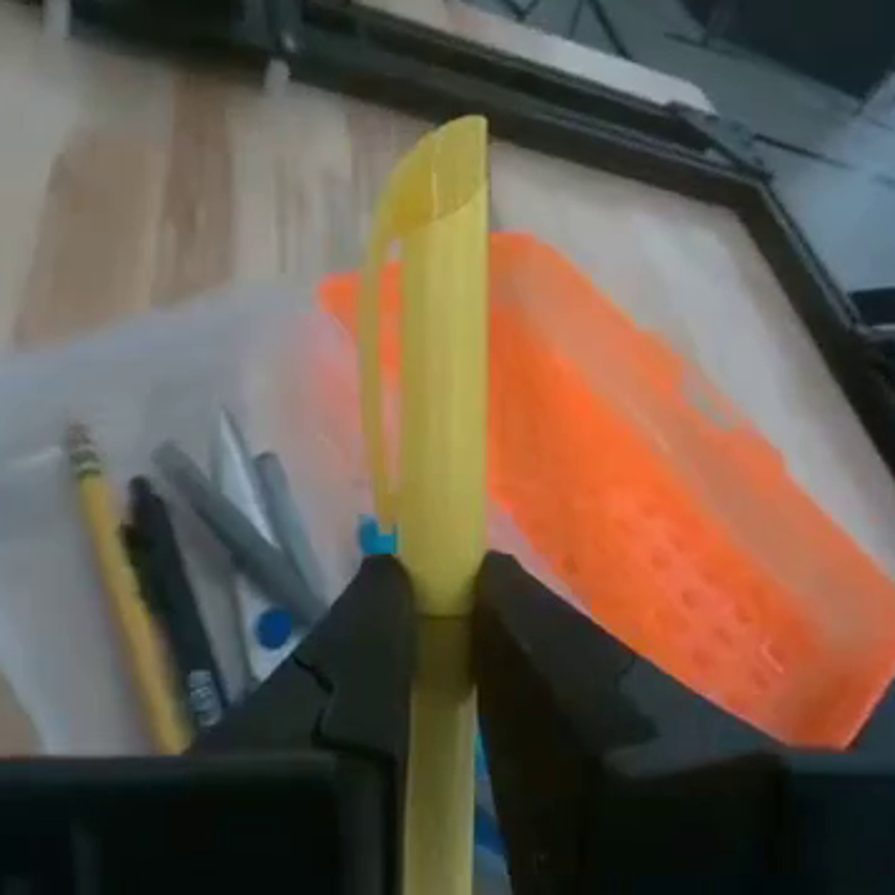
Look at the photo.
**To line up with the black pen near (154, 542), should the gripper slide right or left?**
Left

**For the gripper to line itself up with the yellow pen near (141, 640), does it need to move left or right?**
Left

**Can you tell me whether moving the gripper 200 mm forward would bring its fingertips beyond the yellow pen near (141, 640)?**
Yes

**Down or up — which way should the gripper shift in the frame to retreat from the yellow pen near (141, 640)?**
Up

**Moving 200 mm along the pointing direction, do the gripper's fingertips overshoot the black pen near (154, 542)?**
Yes

